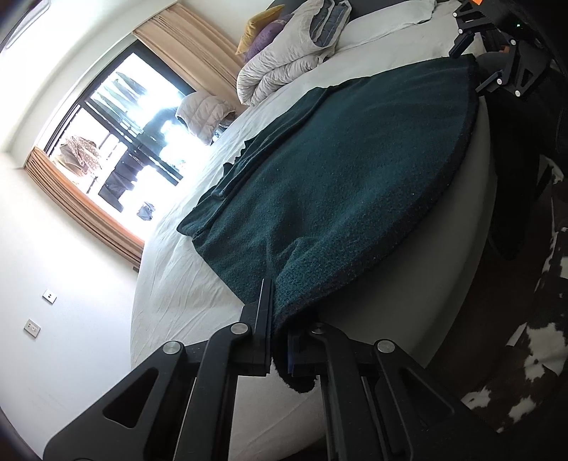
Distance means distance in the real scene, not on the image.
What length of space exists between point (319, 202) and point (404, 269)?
0.360ft

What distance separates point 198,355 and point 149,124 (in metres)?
3.407

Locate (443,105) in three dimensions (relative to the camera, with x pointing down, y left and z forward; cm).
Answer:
(-14.1, -18.3, 16.5)

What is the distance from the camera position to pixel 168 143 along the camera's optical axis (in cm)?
274.1

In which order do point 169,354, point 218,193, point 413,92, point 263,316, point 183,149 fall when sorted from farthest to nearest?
1. point 183,149
2. point 218,193
3. point 413,92
4. point 263,316
5. point 169,354

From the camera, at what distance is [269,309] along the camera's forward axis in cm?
9.7

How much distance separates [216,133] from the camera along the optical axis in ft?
7.363

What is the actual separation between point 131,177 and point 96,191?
0.680 m

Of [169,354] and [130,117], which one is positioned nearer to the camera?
[169,354]

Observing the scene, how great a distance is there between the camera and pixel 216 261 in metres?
0.299

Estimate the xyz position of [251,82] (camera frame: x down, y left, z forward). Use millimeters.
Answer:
(-1108, 207, 1350)

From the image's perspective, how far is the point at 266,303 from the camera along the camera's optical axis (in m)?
0.099

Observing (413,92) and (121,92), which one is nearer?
(413,92)

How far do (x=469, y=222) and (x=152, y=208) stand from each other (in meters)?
4.027

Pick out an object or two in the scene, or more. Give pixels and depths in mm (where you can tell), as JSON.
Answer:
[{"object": "cowhide rug", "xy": [533, 348]}, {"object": "bright window", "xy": [117, 141]}, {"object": "dark green fleece garment", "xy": [340, 177], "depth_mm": 216}]

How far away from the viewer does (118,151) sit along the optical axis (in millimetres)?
2515

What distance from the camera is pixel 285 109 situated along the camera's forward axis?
668 mm

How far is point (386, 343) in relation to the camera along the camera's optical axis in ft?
0.224
